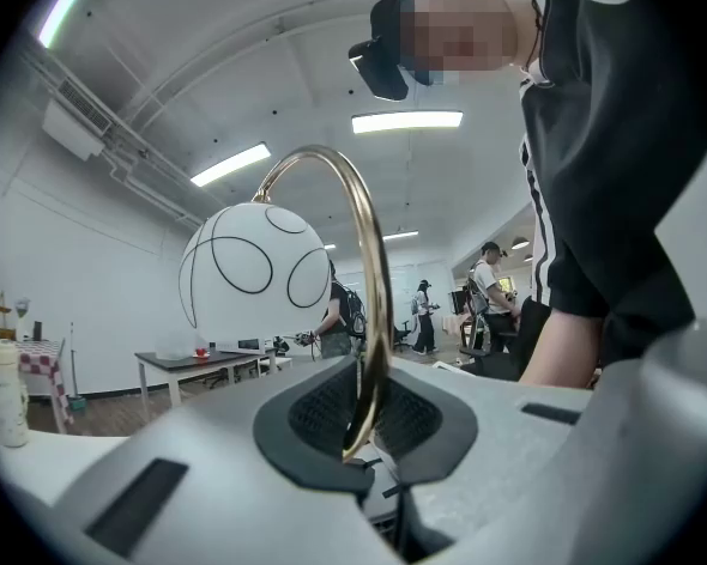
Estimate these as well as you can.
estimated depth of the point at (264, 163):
2.582 meters.
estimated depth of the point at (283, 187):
3.285 meters.
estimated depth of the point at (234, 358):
1.311 meters.
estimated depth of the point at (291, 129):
2.063 meters.
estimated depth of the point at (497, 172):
2.503 meters.
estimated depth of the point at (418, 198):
4.111 meters.
